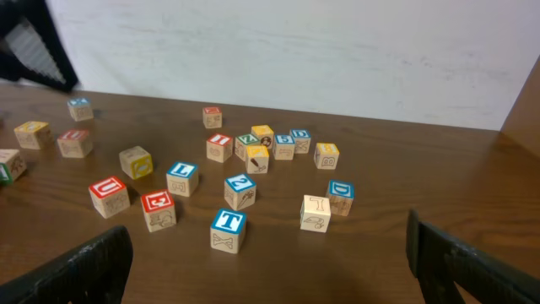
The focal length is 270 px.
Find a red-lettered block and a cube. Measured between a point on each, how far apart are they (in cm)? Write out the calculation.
Red-lettered block: pixel (110, 197), depth: about 29.8 cm
Cube: pixel (228, 228), depth: about 27.4 cm
Gap across the image: about 13.6 cm
Depth gap = 29.8 - 27.4 = 2.4 cm
Distance = sqrt(gap across the image^2 + depth gap^2) = sqrt(13.6^2 + 2.4^2) = 13.8 cm
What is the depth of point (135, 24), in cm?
53.5
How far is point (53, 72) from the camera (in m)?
0.213
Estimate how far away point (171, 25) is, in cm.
53.6
